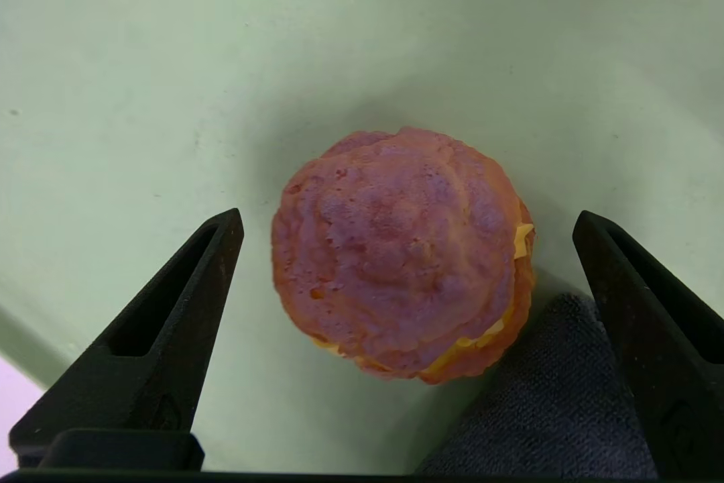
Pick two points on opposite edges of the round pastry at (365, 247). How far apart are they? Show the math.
True span ≈ 7.0 cm
Opposite edges: (271, 234), (533, 271)
Apparent span = √((533 - 271)² + (271 - 234)²) = 265 px
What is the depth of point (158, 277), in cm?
9.0
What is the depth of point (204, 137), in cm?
15.9
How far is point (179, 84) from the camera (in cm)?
15.7
